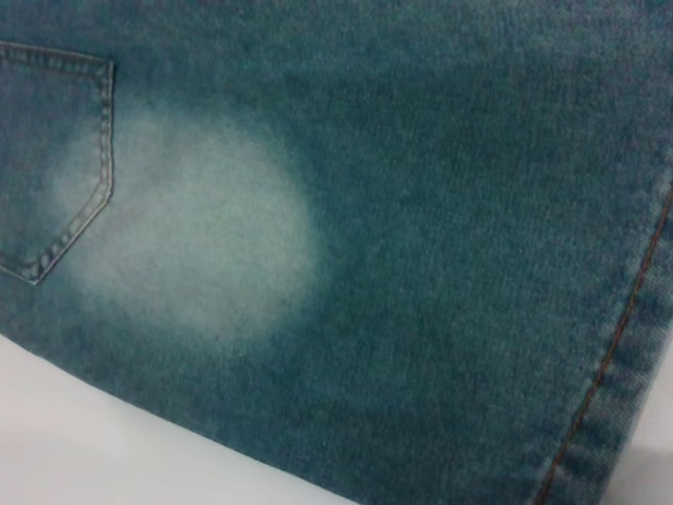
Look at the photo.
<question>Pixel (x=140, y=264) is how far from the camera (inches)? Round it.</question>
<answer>Somewhere near 11 in.</answer>
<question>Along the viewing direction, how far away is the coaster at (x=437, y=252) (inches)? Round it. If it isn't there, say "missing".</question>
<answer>missing</answer>
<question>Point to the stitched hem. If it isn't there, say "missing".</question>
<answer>(x=621, y=369)</answer>
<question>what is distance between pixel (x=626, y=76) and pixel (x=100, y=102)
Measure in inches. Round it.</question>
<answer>Straight line: 9 in.</answer>
